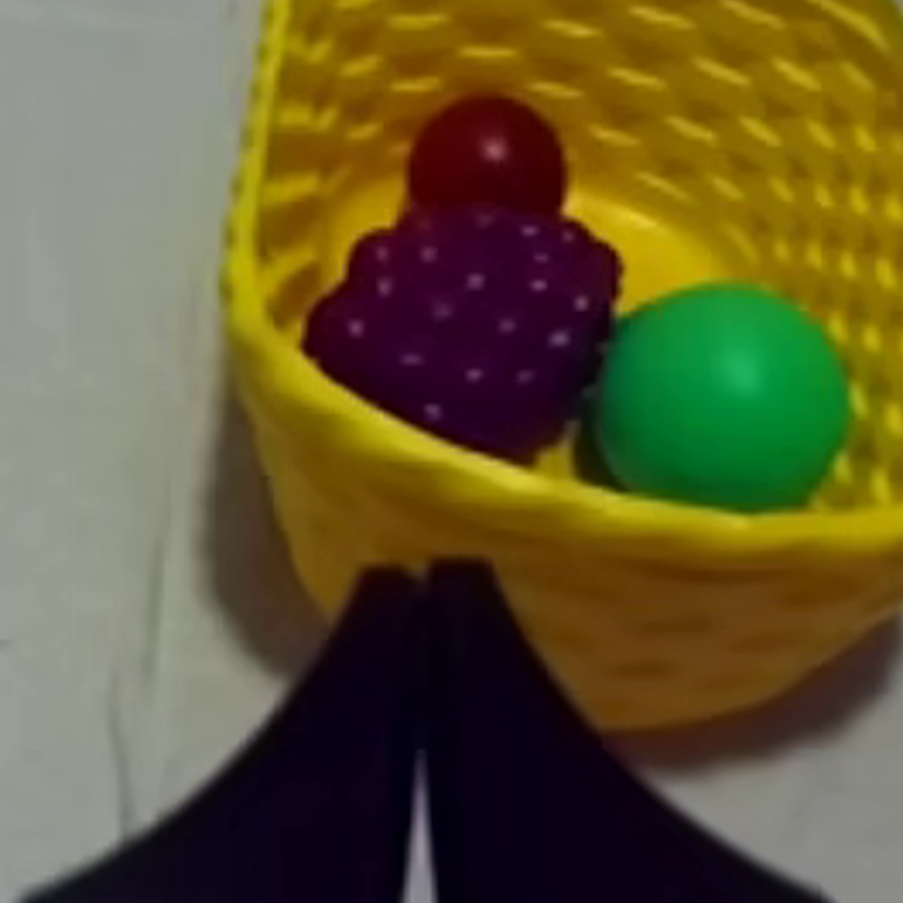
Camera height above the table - 27.4 centimetres
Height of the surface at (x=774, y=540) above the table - 10.1 centimetres
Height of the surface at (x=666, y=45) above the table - 6.0 centimetres
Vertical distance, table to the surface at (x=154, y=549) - 0.0 centimetres
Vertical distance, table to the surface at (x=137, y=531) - 0.0 centimetres
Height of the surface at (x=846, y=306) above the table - 4.0 centimetres
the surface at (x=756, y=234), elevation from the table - 1.8 centimetres
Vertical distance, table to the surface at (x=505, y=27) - 5.5 centimetres
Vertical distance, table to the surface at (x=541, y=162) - 3.5 centimetres
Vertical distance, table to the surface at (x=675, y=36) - 6.4 centimetres
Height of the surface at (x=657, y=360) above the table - 4.7 centimetres
